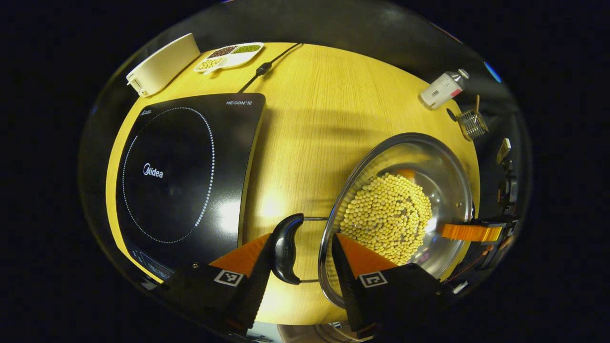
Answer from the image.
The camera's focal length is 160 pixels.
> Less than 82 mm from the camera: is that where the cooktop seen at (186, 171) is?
no
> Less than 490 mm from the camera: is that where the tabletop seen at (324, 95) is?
yes
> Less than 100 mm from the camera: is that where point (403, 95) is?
no
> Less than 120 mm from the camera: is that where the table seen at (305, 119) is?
no
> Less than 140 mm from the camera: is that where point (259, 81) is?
no
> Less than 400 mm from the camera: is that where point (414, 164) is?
yes
